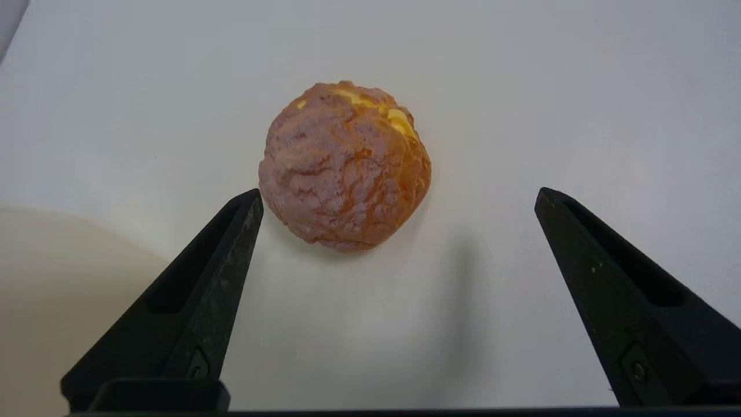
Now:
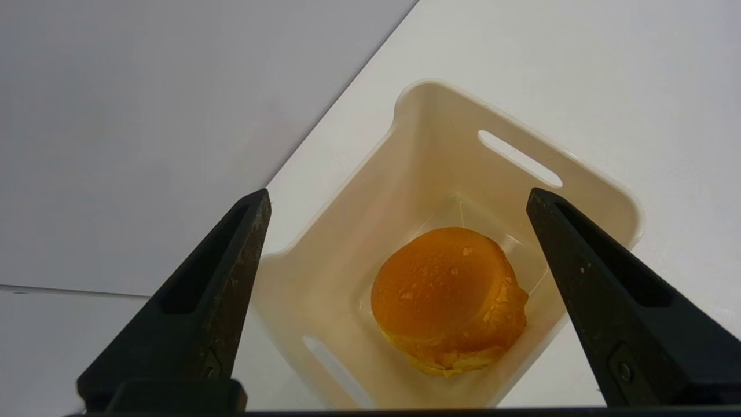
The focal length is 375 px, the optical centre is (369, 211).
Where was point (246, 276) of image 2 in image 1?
on the gripper
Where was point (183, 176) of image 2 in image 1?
out of view
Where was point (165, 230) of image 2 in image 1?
out of view
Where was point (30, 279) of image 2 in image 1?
out of view
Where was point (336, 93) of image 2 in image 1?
out of view
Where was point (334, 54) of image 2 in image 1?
out of view
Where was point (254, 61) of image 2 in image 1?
out of view
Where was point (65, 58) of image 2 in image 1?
out of view
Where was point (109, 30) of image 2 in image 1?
out of view
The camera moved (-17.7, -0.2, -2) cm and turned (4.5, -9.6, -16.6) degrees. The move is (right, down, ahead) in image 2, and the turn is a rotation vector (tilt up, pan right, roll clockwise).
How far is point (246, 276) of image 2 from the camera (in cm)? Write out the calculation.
Same point in image 1: it moves with the camera, so can't triangulate
Estimated depth ≈ 9.9 cm
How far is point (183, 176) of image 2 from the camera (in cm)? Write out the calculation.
Same point in image 1: out of view, so can't triangulate
Estimated depth ≈ 25.3 cm
